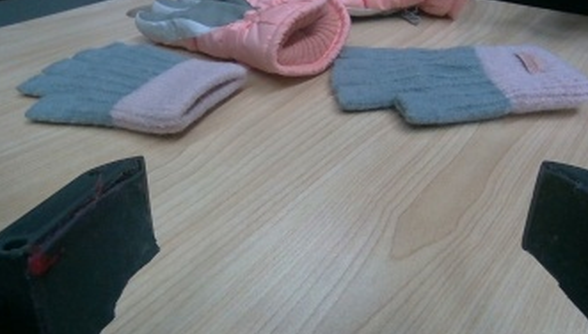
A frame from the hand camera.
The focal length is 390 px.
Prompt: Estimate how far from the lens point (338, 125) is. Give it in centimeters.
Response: Roughly 23.5 centimeters

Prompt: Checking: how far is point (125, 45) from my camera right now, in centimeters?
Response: Roughly 32.7 centimeters

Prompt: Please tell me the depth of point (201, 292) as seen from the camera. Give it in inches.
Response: Roughly 5.9 inches

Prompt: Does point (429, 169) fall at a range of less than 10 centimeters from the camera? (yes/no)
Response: No

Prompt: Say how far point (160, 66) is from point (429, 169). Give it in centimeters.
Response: Roughly 20.9 centimeters

